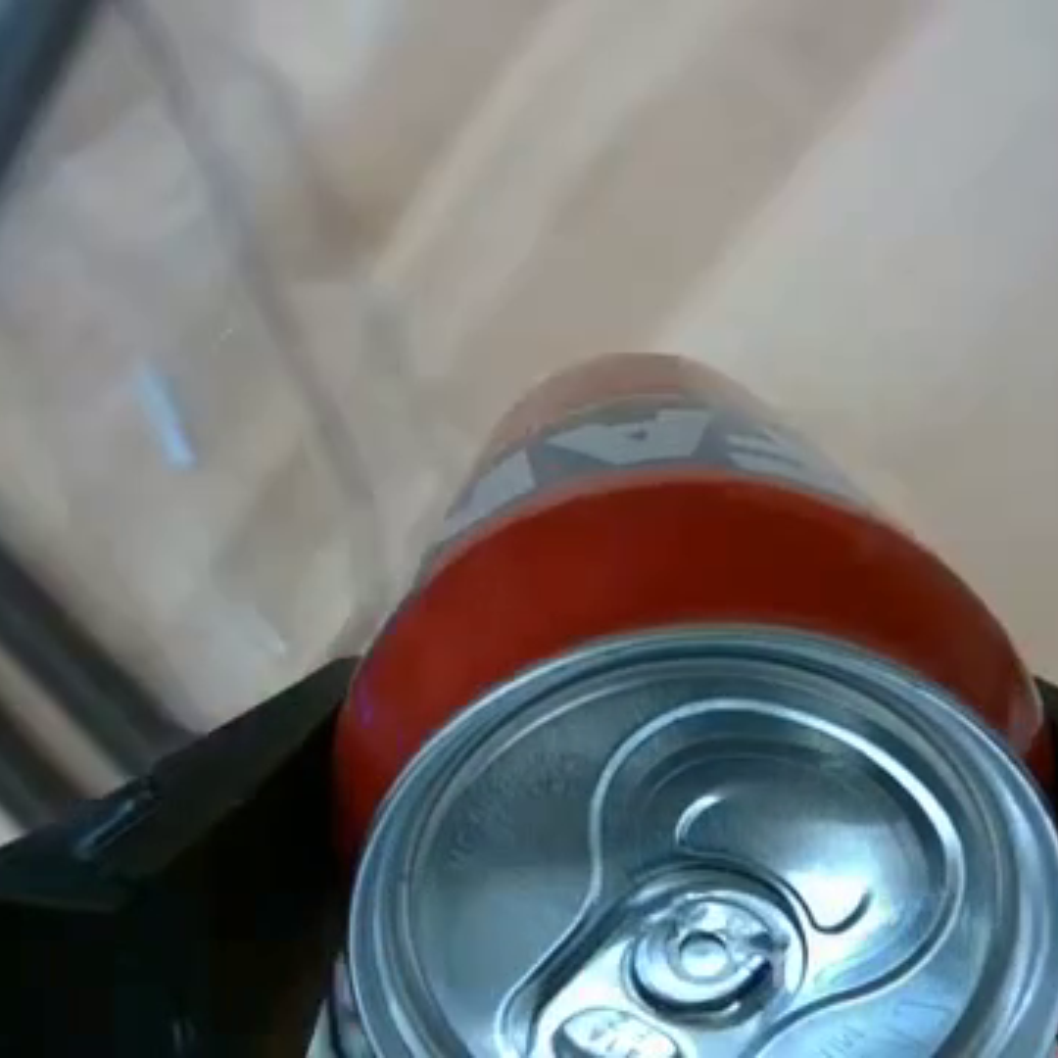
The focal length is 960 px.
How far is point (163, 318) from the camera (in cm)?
36.3
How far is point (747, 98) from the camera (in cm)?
29.8
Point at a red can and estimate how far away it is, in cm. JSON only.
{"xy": [650, 512], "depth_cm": 8.3}
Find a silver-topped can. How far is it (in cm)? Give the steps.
Location: (709, 856)
Opposite edges: (368, 841), (1056, 841)
Apparent span = 1056 - 368 = 688 px
Real span ≈ 5.4 cm
Depth = focal length × real span / apparent span = 960 × 5.4 / 688 = 7.5 cm
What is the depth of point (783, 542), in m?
0.080
